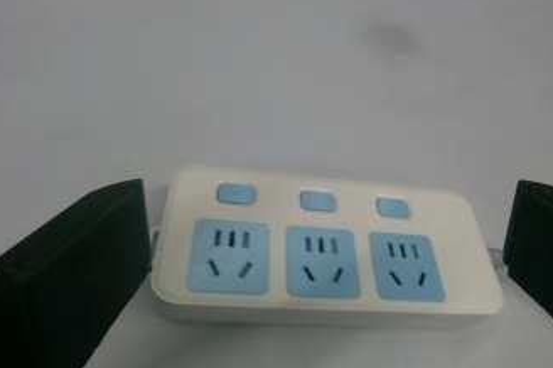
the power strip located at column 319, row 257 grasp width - 7 cm
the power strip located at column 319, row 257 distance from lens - 17 cm
